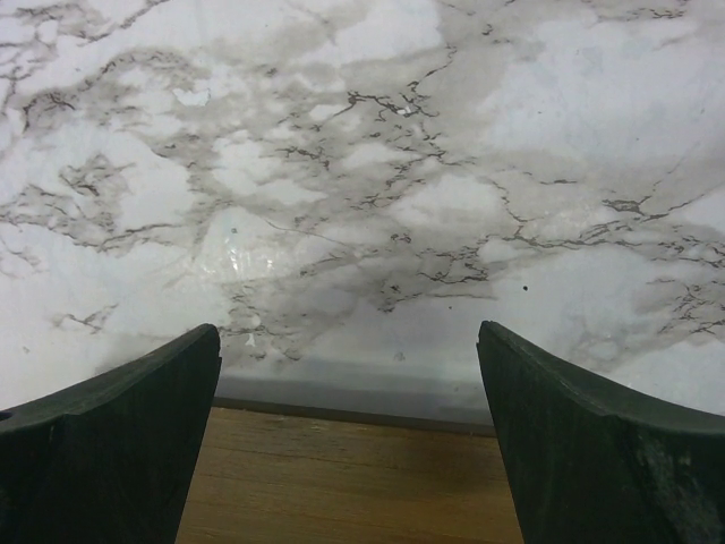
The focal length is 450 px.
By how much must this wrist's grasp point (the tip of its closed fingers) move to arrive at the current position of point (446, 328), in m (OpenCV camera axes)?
(0.040, 0.003, 0.038)

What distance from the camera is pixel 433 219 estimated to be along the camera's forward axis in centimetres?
18.3

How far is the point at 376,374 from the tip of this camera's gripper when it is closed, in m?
0.050

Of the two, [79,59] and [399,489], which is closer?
[399,489]

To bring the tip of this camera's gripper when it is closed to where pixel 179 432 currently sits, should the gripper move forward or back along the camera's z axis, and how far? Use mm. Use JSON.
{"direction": "back", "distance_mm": 33}

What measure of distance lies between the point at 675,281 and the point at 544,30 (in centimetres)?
11.2

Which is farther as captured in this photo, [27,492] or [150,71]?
[150,71]

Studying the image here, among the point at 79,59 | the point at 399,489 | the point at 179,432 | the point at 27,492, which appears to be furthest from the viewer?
the point at 79,59

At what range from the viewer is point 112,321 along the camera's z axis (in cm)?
20.3

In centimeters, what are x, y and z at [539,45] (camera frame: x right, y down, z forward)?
(6.8, -9.0, 17.2)

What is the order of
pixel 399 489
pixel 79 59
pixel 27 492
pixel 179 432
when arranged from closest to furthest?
pixel 27 492, pixel 179 432, pixel 399 489, pixel 79 59

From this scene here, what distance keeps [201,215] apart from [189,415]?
99 millimetres

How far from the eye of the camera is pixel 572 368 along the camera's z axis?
0.326ft

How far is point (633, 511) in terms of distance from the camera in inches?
2.55

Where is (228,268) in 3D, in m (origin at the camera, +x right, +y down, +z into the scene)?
(-0.060, -0.003, 0.194)

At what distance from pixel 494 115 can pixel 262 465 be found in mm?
166

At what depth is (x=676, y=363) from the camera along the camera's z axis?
0.588ft

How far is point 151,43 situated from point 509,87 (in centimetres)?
15.1

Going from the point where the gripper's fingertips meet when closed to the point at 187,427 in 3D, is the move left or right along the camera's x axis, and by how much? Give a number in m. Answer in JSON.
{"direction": "left", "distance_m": 0.043}

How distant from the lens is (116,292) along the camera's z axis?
0.659 feet

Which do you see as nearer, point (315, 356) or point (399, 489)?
point (399, 489)

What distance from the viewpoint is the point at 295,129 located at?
185 millimetres

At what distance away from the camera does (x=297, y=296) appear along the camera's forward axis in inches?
7.57

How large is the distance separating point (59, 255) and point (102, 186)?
1.53 inches

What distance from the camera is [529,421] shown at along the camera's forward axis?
10.3cm

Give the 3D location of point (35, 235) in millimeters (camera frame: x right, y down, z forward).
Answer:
(-152, -18, 202)

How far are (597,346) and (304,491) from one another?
0.132 m
